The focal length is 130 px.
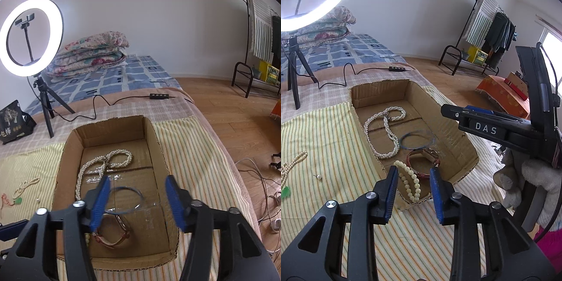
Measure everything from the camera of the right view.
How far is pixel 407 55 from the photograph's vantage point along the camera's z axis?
159.8 cm

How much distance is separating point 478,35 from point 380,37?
138.3 centimetres

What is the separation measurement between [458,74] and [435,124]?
182.8 centimetres

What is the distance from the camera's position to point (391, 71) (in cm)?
47.6

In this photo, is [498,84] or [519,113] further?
[498,84]

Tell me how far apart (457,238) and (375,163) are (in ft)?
0.552

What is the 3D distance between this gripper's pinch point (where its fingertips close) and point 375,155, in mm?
64

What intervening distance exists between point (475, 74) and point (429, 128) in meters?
2.408

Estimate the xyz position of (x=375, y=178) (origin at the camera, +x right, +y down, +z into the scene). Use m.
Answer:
(-0.077, 0.065, 0.210)

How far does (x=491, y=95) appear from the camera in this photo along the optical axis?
4.533 feet

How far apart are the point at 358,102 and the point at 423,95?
156 millimetres

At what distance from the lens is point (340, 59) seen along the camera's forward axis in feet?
1.563

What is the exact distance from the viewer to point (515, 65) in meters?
2.023

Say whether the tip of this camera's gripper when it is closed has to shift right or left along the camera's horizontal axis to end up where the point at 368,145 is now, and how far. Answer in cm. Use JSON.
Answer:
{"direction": "left", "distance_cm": 6.6}

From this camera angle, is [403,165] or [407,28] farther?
[407,28]

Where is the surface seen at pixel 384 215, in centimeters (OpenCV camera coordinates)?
(-1.9, 4.0, 6.1)

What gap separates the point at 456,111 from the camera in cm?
16.5

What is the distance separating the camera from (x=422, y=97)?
12.43 inches

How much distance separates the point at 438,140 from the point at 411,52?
1.803 metres

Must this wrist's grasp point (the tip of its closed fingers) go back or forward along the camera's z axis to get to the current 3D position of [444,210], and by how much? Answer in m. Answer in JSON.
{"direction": "back", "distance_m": 0.061}

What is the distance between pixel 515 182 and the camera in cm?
11.9

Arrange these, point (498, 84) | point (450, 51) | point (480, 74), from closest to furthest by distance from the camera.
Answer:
point (498, 84)
point (450, 51)
point (480, 74)

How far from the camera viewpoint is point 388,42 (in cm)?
129.6

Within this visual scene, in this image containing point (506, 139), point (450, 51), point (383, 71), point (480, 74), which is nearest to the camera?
point (506, 139)

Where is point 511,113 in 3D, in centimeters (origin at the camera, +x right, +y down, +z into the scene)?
(104.2, -30.1, 125.2)

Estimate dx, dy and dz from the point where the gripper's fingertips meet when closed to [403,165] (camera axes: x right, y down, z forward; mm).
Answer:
(-22, 9, 84)

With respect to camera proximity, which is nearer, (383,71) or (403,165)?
(403,165)
